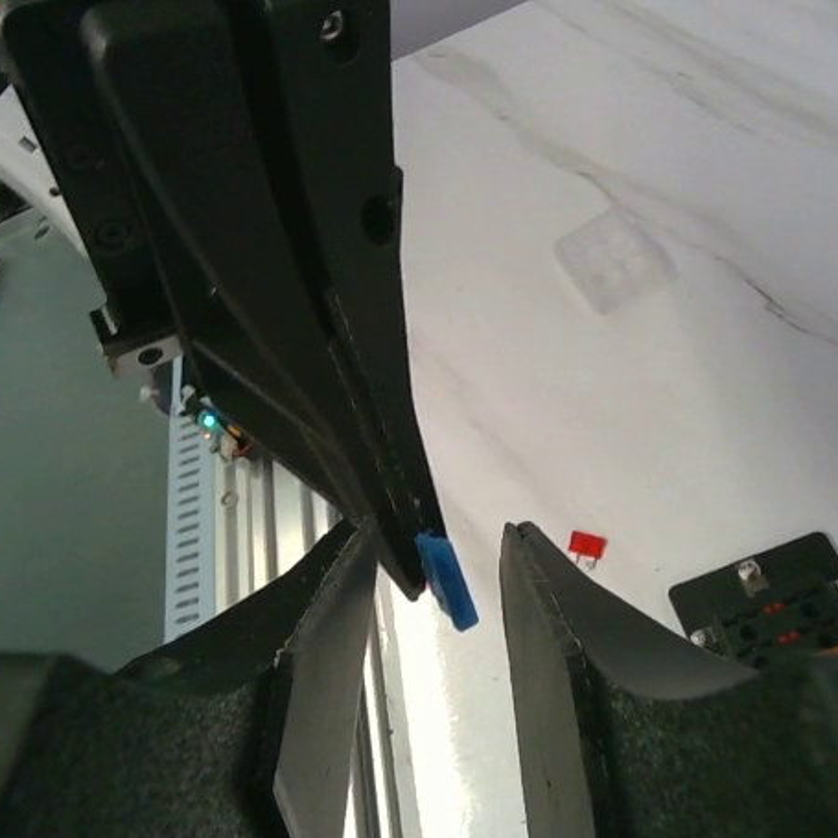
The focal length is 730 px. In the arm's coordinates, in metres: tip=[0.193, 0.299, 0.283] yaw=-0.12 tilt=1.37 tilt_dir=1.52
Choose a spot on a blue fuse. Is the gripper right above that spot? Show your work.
Blue fuse: at (439, 560)
Where the gripper would land: (433, 543)
Offset right in the image ~ 0.001 m
Offset up in the image ~ -0.004 m
Image right, in the arm's axes = (cos(yaw), sin(yaw)) = (cos(-0.12), sin(-0.12)) = (0.993, -0.120)
Image up, in the arm's axes = (-sin(yaw), cos(yaw)) = (0.120, 0.993)
Move = offset right * image right + offset up * image up = 0.001 * (0.993, -0.120) + (-0.004) * (0.120, 0.993) = (0.001, -0.004) m
Goal = tip + move = (0.193, 0.299) + (0.001, -0.004) = (0.194, 0.295) m
Distance to move = sqrt(0.001**2 + (-0.004)**2) = 0.004 m
Lined up (within 0.02 m)? 0.004 < 0.02, so yes
